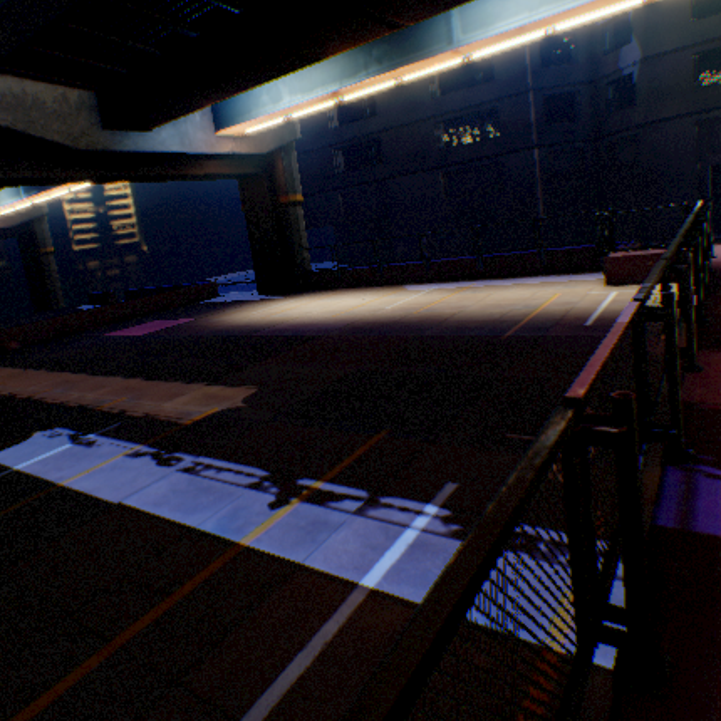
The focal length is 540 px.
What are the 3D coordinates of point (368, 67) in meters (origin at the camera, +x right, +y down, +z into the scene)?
(0.18, -9.73, 17.19)

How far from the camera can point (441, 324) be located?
593 inches

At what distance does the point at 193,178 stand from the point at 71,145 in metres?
7.49

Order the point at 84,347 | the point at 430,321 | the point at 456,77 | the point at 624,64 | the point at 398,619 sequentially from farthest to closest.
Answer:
1. the point at 456,77
2. the point at 624,64
3. the point at 84,347
4. the point at 430,321
5. the point at 398,619

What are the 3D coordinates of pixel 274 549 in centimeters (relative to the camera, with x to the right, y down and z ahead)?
(-92, 189, 555)

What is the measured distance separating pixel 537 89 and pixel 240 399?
1069 inches

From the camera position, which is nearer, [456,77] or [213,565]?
[213,565]

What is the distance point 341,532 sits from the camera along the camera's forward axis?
5.74 metres

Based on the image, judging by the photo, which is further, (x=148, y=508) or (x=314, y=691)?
(x=148, y=508)

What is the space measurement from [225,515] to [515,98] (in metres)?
30.2

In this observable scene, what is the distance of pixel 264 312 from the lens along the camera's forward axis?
71.9ft

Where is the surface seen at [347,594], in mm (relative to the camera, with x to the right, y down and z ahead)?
(-152, 1984, 4821)

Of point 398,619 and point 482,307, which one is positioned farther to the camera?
point 482,307

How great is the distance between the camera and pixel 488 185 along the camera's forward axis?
32.1 meters

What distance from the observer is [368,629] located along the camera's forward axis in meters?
4.42

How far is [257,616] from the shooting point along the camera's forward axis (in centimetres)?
464

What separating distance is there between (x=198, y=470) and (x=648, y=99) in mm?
28981

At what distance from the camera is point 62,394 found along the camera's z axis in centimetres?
1273

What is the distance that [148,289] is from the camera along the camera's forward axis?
112 feet

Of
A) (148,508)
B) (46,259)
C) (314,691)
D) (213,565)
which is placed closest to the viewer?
(314,691)

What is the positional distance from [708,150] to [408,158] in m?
15.2

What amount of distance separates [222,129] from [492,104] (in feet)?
55.3

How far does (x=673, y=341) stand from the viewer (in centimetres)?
433
